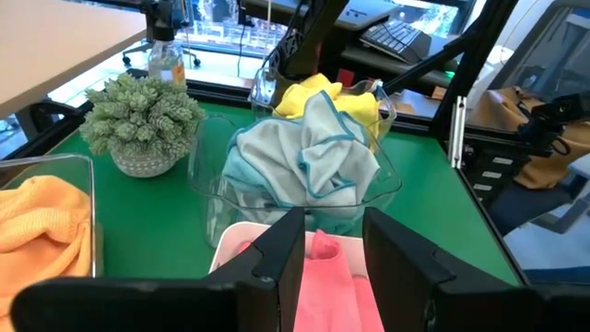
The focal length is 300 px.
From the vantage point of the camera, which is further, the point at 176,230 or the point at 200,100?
the point at 200,100

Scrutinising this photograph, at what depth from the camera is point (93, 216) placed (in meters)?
0.268

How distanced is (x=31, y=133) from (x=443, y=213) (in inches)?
29.91

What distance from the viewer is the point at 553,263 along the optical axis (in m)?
1.528

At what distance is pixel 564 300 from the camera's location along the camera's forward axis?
1.32 inches

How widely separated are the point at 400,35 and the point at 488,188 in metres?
0.593

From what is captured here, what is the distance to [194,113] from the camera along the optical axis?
1.444ft

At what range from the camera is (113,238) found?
14.59 inches

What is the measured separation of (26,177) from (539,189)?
1425 mm

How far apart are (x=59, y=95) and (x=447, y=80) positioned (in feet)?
3.131

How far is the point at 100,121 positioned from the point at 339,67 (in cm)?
74.5

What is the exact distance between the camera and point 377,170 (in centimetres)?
38.9

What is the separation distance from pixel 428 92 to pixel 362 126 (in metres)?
0.562

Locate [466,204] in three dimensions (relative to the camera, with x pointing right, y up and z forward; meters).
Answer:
(0.296, -0.062, 0.522)

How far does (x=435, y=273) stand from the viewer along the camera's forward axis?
0.198ft

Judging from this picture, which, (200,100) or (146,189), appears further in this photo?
(200,100)

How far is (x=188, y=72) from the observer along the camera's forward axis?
767 mm

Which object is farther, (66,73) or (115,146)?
(66,73)

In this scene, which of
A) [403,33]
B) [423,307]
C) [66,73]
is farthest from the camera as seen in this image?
[403,33]

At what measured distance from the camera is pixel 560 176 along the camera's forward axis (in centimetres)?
104.3

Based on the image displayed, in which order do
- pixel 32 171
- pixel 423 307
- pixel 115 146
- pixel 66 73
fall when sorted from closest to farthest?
pixel 423 307 → pixel 32 171 → pixel 115 146 → pixel 66 73

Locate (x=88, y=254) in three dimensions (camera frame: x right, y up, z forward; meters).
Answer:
(-0.175, -0.071, 0.247)

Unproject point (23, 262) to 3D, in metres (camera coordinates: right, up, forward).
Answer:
(-0.212, -0.072, 0.229)
